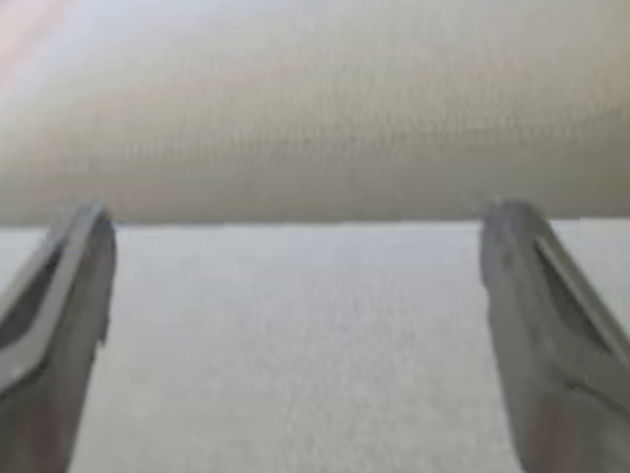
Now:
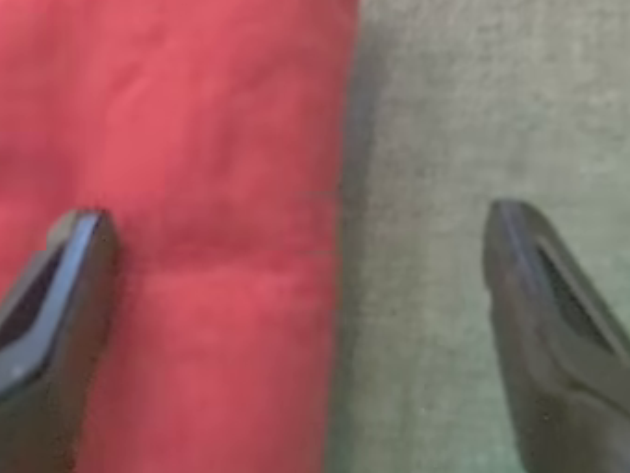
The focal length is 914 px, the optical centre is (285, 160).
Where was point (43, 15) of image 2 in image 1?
out of view
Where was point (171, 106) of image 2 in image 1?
out of view
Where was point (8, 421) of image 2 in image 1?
on the gripper
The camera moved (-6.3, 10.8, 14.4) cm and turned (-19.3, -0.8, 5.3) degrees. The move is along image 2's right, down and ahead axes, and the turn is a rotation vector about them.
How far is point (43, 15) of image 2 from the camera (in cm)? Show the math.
Match in image 1: out of view, so can't triangulate
Depth ≈ 11.3 cm
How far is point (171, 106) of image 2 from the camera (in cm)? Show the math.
Match in image 1: out of view, so can't triangulate
Depth ≈ 10.9 cm
